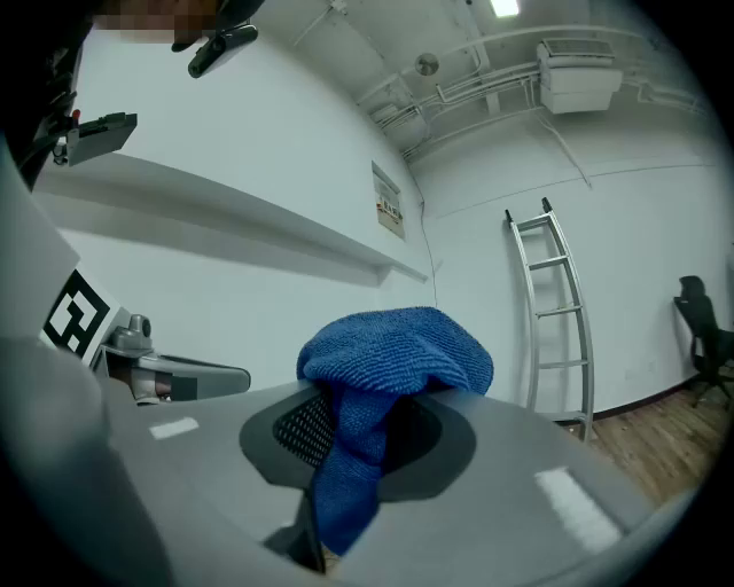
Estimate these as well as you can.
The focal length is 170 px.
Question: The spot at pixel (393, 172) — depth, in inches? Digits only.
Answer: 56.9

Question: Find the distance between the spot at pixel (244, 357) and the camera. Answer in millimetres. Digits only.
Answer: 481

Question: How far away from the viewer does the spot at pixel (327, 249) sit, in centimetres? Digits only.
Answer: 85.3

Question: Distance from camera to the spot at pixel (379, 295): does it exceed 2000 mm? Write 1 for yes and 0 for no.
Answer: 0

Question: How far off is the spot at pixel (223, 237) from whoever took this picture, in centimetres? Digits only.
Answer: 48.1

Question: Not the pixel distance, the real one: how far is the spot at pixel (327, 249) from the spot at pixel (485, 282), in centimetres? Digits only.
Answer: 139.8

